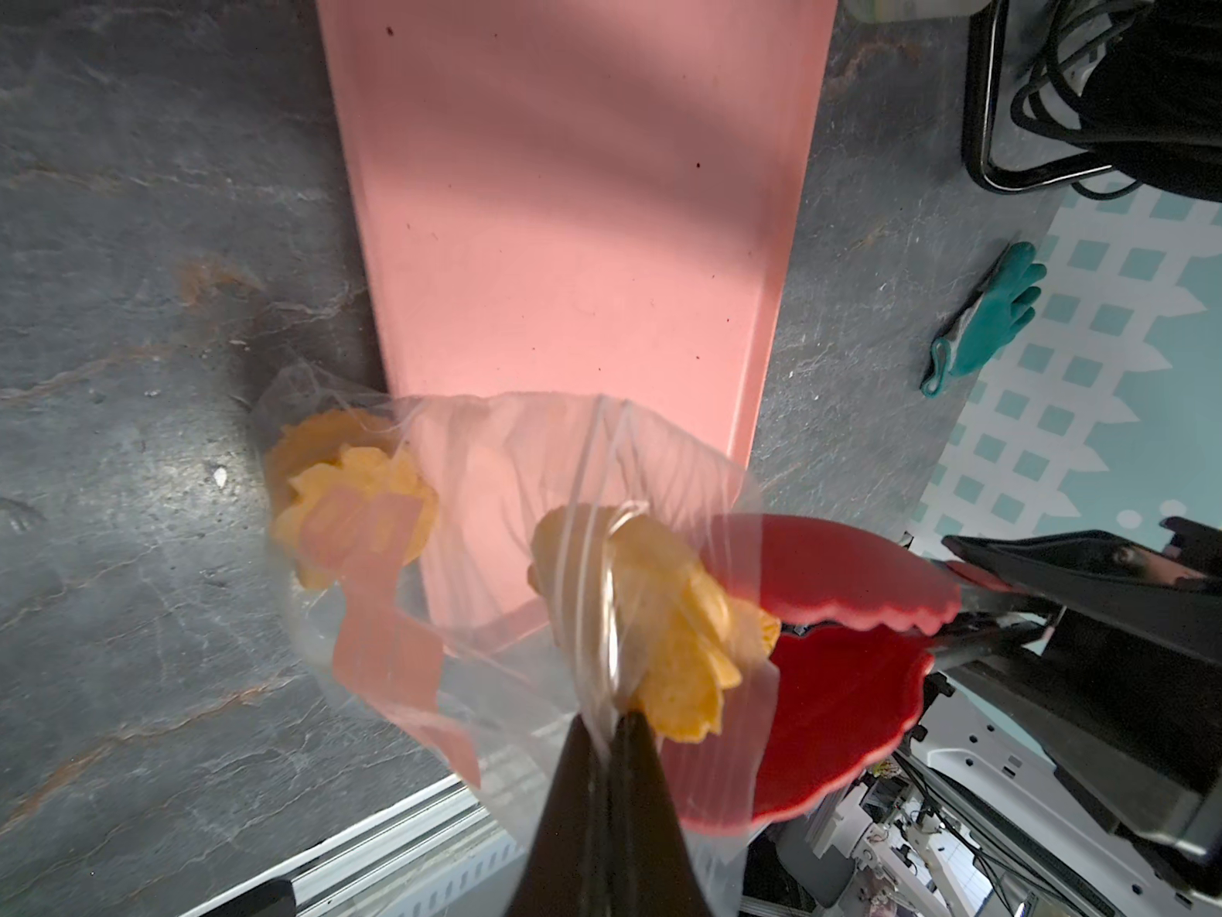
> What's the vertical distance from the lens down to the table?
The camera is at 0.183 m.
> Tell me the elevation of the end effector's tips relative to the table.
The tips are 0.142 m up.
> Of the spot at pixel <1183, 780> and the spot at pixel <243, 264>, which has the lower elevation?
It's the spot at pixel <243, 264>.
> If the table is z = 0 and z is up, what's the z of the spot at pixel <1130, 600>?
It's 0.196 m up.
